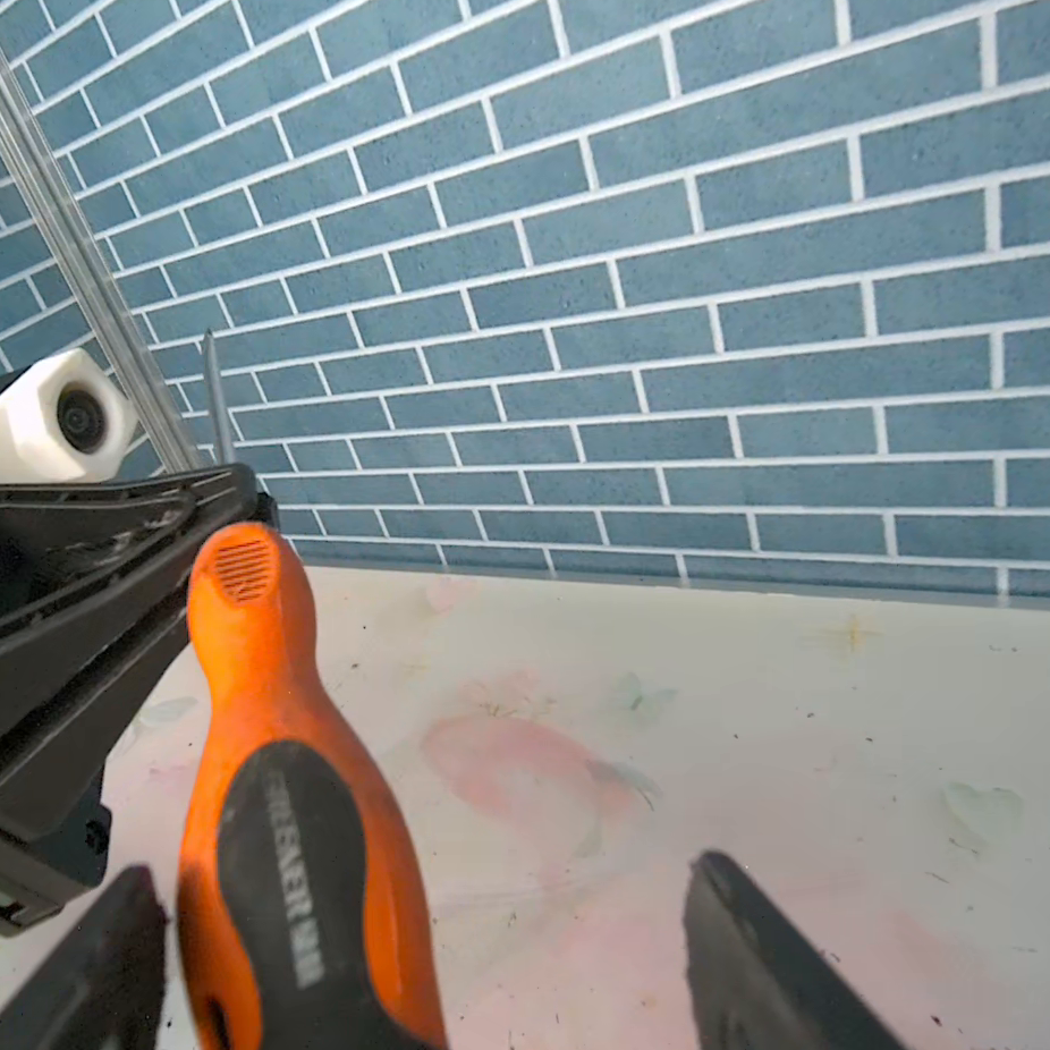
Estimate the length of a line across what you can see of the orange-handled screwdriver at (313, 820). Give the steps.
Physical size ≈ 2.9 cm
Edges: (181, 842), (399, 807)
Size in pixels = √((399 - 181)² + (842 - 807)²) = 221 px
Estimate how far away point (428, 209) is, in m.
0.601
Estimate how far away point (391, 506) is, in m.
0.805
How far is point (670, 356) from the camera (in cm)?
56.2
